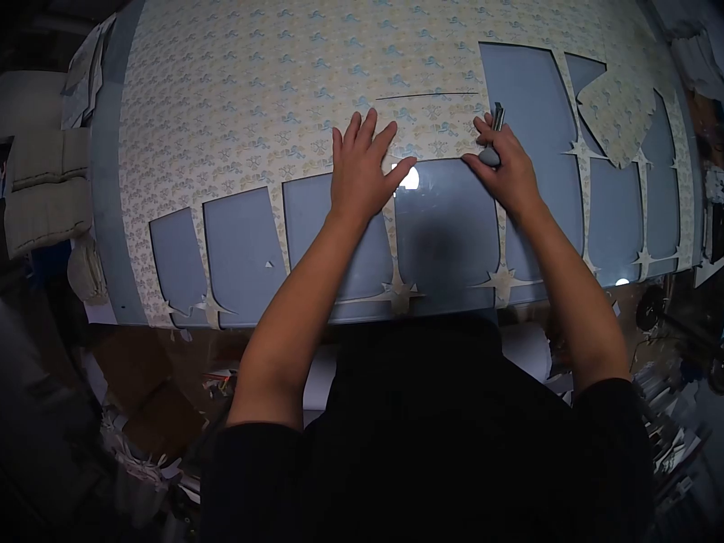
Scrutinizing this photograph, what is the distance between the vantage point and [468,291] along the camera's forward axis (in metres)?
0.447

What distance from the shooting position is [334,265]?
0.366 metres

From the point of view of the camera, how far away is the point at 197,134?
43.2 cm

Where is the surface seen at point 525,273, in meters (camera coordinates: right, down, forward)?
(0.284, 0.005, 0.426)

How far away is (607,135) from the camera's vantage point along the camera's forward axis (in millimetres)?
325

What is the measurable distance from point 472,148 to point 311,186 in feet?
0.893

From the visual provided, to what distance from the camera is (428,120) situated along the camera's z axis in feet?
1.255

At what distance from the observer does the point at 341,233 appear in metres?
0.375

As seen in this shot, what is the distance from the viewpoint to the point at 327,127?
1.333 feet

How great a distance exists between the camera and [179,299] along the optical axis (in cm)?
53.3

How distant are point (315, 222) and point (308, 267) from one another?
13.9 cm

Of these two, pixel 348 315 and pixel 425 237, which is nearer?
pixel 425 237

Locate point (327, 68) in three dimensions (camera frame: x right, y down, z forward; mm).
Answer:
(-63, -341, 376)

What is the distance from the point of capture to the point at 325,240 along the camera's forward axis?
14.68 inches

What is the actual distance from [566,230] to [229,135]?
25.35 inches

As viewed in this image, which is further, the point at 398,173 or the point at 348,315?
the point at 348,315

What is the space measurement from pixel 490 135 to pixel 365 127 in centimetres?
18.4

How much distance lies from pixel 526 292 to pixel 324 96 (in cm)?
48.8

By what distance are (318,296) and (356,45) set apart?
416mm

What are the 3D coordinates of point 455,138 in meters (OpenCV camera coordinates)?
(0.145, -0.209, 0.383)
